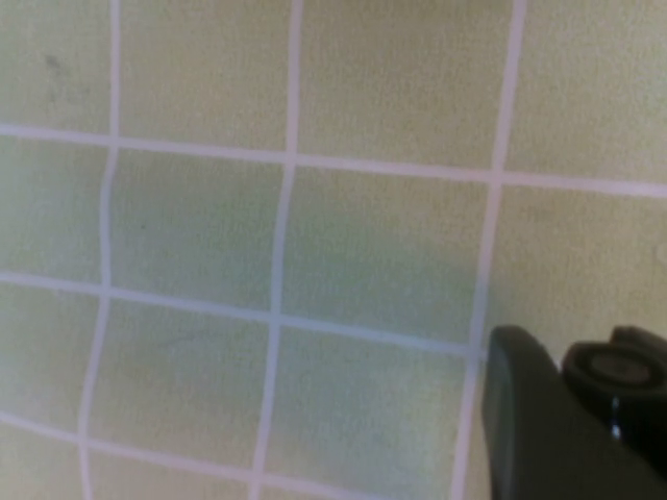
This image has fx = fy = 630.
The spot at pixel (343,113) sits 14.7 centimeters from the camera.
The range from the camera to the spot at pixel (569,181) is 13.8 centimeters.
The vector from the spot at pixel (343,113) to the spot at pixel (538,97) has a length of 4.3 centimeters.
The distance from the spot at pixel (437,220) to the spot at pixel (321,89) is 4.2 centimeters.
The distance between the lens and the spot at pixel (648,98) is 13.3 centimeters.
